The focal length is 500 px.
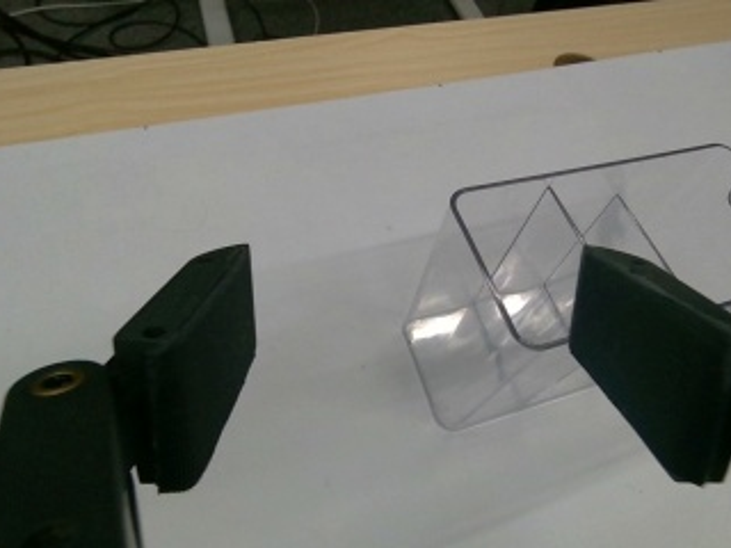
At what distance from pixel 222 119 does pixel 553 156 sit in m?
0.215

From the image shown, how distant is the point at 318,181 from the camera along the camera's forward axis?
296mm

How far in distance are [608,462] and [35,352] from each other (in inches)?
10.62

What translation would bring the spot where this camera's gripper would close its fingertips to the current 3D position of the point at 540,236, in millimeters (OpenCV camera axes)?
(64, -24, 103)

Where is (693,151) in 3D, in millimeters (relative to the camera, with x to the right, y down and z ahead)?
(134, -50, 197)

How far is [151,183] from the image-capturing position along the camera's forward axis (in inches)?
11.22

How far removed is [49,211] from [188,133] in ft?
0.290

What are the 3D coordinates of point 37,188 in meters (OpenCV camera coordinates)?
(-0.180, -0.047, 0.276)

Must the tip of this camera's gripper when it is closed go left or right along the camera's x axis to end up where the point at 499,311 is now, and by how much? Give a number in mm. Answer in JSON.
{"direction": "right", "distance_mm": 28}

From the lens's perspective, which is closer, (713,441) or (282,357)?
(713,441)

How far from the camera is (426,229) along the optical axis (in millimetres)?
285

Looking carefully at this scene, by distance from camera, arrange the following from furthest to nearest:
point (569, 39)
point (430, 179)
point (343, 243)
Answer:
point (569, 39) > point (430, 179) > point (343, 243)

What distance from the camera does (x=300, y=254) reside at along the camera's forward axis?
27.0 centimetres

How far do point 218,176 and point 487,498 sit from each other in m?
0.222

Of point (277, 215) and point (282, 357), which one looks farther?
point (277, 215)

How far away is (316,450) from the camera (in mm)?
220

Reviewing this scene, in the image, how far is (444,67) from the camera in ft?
1.285

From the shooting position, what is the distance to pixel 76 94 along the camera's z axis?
1.116ft

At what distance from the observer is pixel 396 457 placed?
0.726ft

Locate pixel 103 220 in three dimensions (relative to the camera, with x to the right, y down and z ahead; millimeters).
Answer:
(-140, -29, 270)

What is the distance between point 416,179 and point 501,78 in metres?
0.123

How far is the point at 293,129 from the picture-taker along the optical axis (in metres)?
0.316

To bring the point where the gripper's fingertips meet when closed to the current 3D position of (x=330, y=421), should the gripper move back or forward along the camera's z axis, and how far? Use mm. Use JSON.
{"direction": "forward", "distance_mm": 114}

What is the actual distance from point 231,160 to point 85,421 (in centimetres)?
25.4

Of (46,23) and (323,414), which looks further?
(46,23)

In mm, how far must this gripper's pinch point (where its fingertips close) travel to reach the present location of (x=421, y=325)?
132

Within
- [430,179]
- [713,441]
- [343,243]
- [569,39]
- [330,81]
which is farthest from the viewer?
[569,39]
